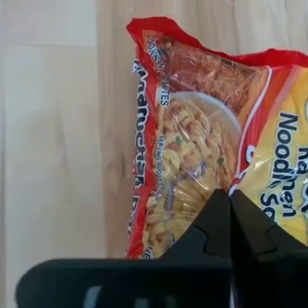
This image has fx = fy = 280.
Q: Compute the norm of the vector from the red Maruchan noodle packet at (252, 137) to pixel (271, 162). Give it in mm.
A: about 13 millimetres
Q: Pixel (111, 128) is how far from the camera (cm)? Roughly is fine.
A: about 14 centimetres
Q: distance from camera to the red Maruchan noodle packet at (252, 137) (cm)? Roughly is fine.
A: about 11 centimetres
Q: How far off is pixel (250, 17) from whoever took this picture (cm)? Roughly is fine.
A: about 15 centimetres
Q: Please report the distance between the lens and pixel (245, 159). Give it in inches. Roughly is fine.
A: about 4 inches
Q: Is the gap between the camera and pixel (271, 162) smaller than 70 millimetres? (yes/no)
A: no
